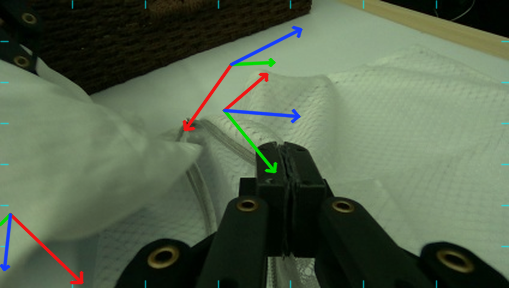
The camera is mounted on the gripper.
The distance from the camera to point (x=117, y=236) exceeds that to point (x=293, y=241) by 0.098 m.
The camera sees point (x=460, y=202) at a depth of 0.167 m.
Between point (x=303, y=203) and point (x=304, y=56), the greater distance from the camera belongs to point (x=304, y=56).
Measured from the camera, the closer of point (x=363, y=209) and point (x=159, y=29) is point (x=363, y=209).
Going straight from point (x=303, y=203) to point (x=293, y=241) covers 0.013 m.
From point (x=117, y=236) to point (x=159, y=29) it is 0.233 m.
